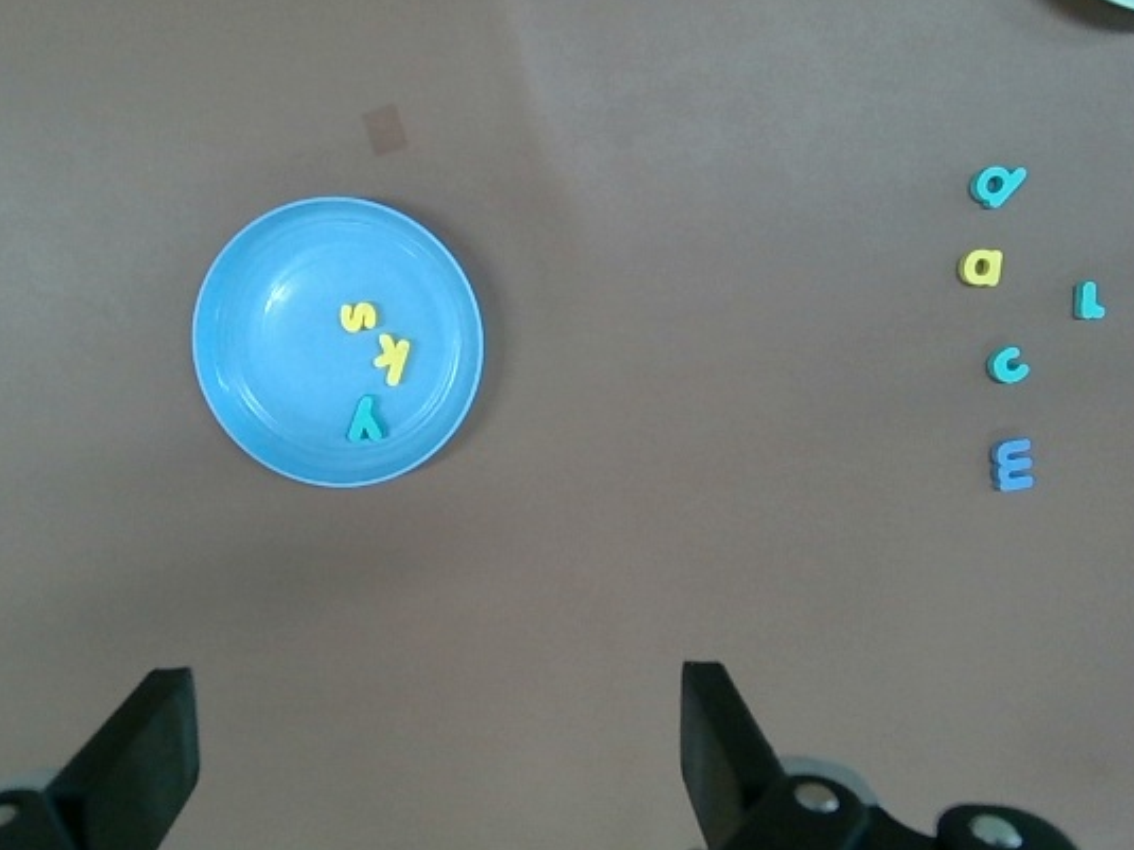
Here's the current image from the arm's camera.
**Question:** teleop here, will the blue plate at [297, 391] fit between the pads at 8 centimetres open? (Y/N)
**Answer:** N

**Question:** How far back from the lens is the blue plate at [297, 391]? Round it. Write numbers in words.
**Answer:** Fifty-eight centimetres

